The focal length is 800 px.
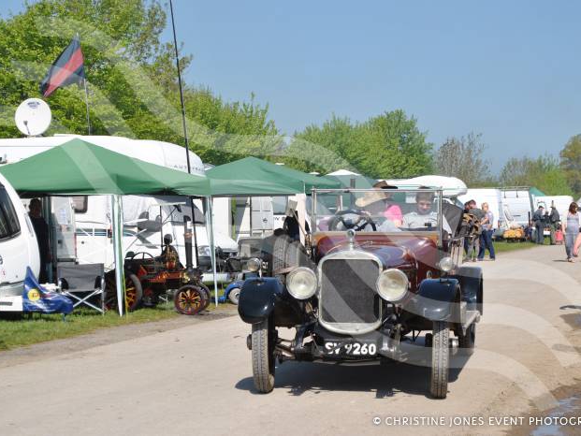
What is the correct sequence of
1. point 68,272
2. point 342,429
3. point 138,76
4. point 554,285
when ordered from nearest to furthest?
point 342,429, point 68,272, point 554,285, point 138,76

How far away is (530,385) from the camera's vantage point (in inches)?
296

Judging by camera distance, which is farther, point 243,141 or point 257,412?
point 243,141

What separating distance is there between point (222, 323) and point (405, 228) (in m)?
4.77

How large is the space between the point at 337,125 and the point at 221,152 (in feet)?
90.1

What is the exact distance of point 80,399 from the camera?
708cm

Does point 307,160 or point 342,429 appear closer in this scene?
point 342,429

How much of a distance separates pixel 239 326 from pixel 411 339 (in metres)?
4.88

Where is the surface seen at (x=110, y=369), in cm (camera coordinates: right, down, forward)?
(-193, 162, 866)

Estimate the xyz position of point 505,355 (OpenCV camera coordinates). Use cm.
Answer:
(245, 156, 913)

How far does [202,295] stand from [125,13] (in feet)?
82.7

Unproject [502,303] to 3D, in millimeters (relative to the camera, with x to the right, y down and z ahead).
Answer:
(3704, 1493, 13995)

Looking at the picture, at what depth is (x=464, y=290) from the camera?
8.88 metres

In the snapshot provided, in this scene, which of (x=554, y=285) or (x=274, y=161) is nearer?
(x=554, y=285)

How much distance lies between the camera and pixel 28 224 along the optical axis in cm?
1298

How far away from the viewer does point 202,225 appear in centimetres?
1986

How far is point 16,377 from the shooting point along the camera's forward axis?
8.25 meters

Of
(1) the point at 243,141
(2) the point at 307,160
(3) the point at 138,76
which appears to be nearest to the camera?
(3) the point at 138,76

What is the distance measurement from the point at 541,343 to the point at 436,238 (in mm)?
2478

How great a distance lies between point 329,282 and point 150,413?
6.22 feet

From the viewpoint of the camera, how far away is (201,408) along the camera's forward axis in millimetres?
6623

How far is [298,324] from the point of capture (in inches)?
293

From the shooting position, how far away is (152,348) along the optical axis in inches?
399
